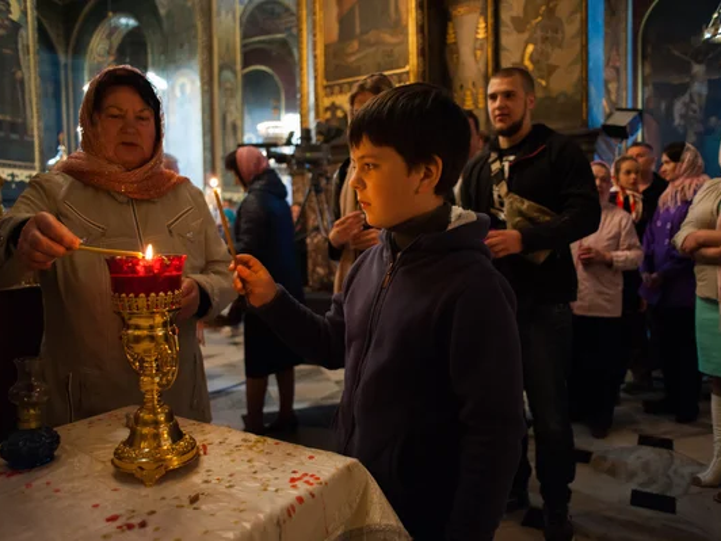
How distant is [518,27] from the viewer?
6.68m

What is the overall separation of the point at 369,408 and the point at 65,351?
902 millimetres

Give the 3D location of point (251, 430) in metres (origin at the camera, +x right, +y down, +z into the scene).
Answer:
(-0.71, 1.03, 3.69)

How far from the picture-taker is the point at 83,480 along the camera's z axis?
92cm

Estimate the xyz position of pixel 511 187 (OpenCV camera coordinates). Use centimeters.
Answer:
(63, -35, 240)

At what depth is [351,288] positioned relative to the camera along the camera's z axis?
1431 millimetres

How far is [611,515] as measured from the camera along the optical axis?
2.62m

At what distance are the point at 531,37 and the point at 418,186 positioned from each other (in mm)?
6198

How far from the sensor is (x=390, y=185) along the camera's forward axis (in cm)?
120

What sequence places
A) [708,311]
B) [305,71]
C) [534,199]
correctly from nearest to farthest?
[534,199] < [708,311] < [305,71]

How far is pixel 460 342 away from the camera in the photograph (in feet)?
3.59

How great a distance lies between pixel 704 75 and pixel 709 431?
1277cm

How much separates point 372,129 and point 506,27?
6395mm

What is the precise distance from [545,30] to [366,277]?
611cm

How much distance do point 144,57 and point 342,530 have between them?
17.5 m

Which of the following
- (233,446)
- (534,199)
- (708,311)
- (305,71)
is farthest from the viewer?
(305,71)

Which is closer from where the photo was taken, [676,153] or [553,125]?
[676,153]

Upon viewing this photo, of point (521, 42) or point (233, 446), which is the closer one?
point (233, 446)

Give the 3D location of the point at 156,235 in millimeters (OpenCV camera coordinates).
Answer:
(-601, -104, 1679)

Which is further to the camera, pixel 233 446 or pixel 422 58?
pixel 422 58

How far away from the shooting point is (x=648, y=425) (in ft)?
12.6

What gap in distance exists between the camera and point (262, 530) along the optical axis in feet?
2.61

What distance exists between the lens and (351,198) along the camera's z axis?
8.60ft
